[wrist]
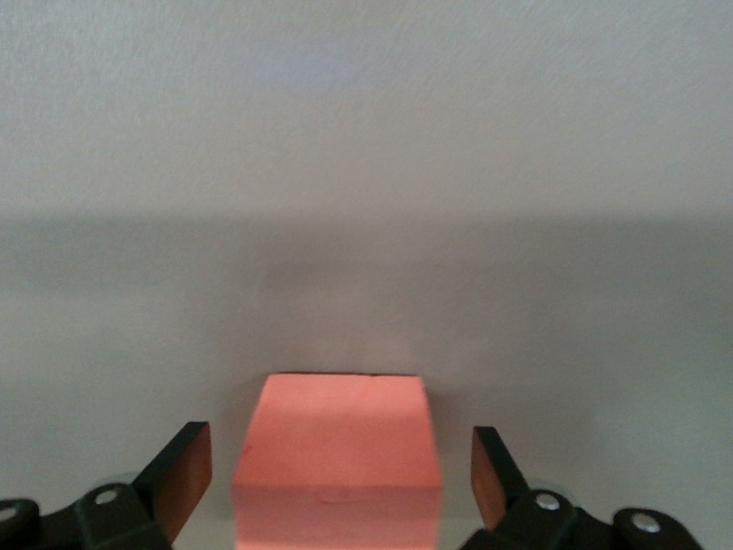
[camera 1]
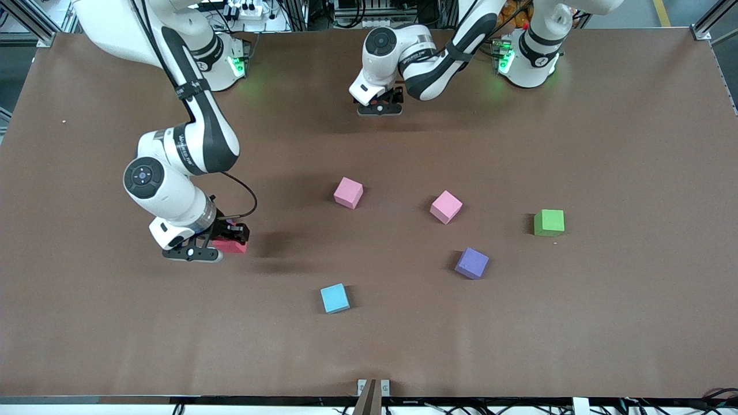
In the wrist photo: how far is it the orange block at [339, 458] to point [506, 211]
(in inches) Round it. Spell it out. Four inches
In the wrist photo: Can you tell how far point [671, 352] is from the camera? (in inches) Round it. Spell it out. Seven inches
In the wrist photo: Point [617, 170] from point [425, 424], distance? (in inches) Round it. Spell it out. Five inches
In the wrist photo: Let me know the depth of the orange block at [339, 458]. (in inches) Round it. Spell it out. Six inches
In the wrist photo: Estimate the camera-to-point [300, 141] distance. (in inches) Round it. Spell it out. Six inches
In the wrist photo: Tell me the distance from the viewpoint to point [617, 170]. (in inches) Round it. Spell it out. Six inches
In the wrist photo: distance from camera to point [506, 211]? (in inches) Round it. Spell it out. Seven inches
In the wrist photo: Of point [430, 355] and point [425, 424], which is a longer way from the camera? Point [430, 355]
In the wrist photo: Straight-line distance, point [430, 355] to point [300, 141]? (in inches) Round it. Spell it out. Four inches
